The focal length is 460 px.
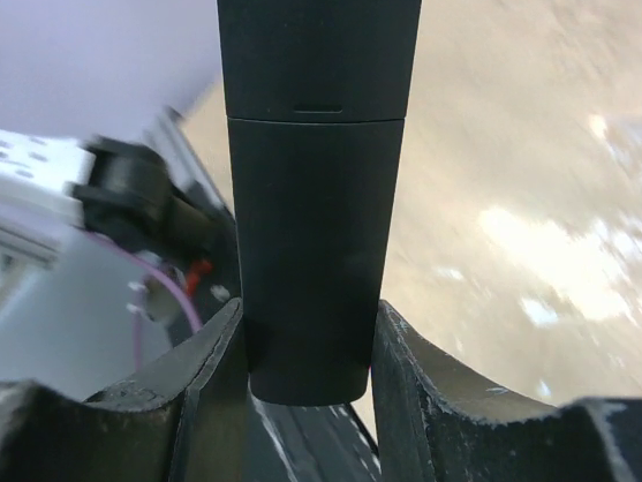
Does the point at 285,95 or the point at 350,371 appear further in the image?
the point at 350,371

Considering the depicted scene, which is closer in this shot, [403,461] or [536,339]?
[403,461]

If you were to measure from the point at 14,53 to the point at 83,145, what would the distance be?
11.15 inches

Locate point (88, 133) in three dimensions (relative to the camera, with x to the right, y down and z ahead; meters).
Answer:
(-0.343, -0.158, 0.663)

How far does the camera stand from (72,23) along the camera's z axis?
56.9 cm

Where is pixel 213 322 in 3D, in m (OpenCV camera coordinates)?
(-0.028, 0.021, 0.116)

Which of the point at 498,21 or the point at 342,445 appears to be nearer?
the point at 342,445

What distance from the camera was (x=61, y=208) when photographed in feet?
1.25

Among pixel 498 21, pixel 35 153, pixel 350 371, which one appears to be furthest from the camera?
pixel 498 21

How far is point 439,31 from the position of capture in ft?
1.46

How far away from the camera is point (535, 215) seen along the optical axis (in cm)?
31.5

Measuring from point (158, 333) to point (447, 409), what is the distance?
0.47 m

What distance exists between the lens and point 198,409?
70 millimetres

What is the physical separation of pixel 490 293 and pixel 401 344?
0.23 meters

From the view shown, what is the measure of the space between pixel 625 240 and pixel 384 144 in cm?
24.5

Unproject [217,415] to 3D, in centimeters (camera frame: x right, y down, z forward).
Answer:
(-1.9, 3.2, 8.1)

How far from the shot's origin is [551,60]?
359 millimetres

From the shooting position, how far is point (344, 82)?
0.10m

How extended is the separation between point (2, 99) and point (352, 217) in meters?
0.66

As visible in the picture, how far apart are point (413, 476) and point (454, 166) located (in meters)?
0.33

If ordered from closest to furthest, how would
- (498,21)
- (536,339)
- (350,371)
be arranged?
(350,371) < (536,339) < (498,21)

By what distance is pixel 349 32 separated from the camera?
0.296 ft

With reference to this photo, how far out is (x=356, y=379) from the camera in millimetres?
135
